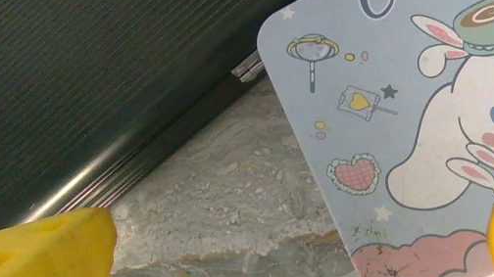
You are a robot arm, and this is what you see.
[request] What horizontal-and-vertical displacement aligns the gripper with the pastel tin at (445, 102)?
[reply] 5.5 cm right, then 0.3 cm up.
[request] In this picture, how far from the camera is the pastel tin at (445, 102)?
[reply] Approximately 14.4 cm.
